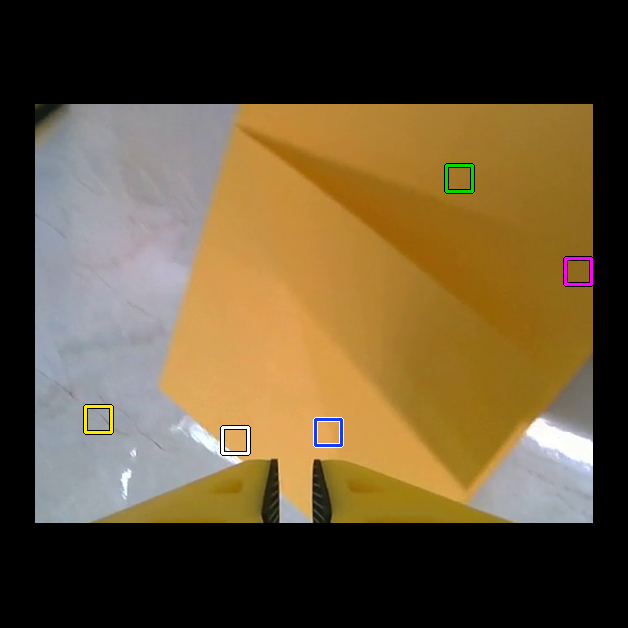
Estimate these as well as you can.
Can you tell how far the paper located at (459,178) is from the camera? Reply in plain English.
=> Roughly 0.102 m.
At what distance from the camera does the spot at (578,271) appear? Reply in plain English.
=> Roughly 0.096 m.
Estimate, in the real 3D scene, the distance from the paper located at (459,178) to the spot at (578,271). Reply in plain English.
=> Straight line: 0.028 m.
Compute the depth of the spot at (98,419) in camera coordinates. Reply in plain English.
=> 0.196 m, roughly.
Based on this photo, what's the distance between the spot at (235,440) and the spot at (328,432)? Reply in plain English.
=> They're about 0.036 m apart.
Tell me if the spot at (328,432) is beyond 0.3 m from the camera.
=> No.
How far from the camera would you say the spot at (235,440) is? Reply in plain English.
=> The spot at (235,440) sits about 0.158 m away.
